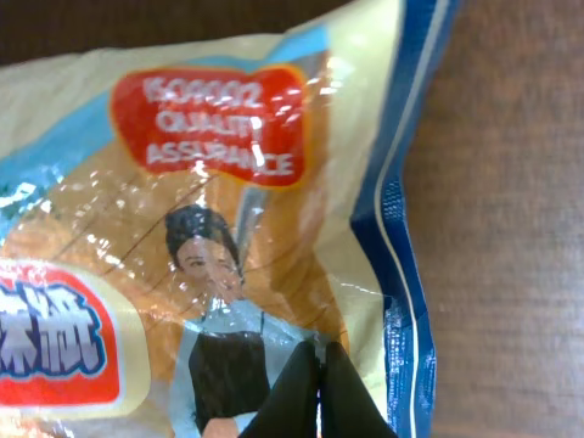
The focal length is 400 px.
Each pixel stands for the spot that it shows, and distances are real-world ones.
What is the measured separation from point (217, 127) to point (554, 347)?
3.39 inches

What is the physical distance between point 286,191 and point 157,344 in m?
0.049

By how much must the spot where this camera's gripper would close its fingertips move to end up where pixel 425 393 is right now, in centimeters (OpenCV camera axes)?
(2.7, 0.9, 0.1)

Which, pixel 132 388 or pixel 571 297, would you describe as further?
pixel 132 388

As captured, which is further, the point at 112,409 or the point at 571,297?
the point at 112,409

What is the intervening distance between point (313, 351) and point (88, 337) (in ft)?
0.175

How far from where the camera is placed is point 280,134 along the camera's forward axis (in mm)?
77

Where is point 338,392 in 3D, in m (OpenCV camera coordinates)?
(0.008, 0.030, 0.068)

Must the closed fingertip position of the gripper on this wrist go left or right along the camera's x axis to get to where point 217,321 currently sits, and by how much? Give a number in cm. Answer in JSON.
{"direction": "left", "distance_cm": 2.3}

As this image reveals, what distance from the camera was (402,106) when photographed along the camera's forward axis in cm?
7.4

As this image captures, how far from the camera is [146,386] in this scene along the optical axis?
98mm

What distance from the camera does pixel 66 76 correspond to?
3.64 inches

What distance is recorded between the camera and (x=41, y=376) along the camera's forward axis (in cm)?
9.9

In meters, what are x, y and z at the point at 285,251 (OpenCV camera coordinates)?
(-0.001, 0.007, 0.086)

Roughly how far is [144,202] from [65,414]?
0.192ft

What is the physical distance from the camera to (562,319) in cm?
8.0

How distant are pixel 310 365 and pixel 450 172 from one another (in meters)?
0.048

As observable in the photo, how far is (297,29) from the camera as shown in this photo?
2.97 inches

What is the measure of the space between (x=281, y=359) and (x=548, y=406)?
64 mm

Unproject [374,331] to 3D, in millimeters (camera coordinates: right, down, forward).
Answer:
(19, 26, 90)

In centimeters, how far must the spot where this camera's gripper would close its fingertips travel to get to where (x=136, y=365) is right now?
4.3

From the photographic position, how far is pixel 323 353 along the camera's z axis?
0.296ft

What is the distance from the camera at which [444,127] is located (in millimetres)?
74
